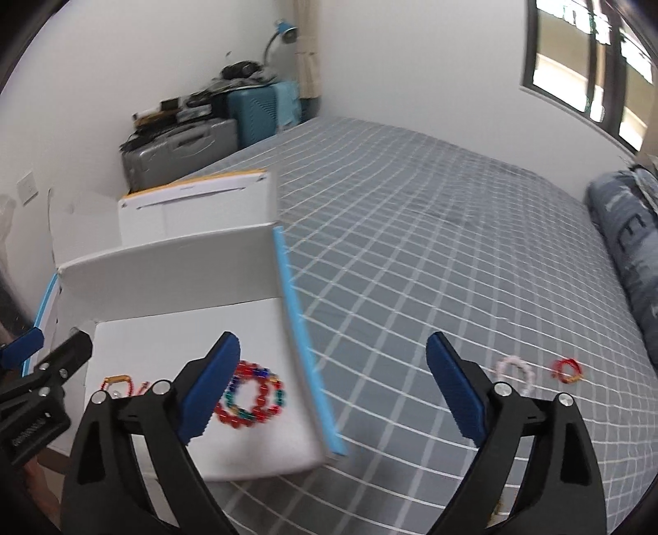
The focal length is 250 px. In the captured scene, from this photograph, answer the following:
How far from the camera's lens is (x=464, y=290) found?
38.7cm

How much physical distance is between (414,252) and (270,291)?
272 millimetres

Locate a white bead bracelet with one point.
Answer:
(514, 371)

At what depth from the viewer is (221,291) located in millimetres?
304

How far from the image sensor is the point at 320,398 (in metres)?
0.14

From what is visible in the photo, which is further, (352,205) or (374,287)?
(352,205)

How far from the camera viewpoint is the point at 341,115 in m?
1.13

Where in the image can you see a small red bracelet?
(568, 368)

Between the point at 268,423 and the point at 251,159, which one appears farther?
the point at 251,159

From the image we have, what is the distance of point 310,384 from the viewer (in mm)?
152

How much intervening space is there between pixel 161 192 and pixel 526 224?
95.1 cm

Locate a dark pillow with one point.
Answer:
[629, 247]

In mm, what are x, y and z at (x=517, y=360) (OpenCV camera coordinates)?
(255, 130, 272)

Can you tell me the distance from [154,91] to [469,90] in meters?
1.30

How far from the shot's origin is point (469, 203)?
2.154ft

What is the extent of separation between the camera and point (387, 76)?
0.91m

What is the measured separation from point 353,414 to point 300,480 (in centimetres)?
9.2

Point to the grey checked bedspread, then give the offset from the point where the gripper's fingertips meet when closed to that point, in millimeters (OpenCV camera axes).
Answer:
(432,247), offset (188, -77, 346)

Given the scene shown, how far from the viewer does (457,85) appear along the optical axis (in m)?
0.79

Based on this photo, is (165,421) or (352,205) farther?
(352,205)

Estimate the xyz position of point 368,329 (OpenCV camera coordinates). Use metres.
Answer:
(0.041, 0.078, 0.317)
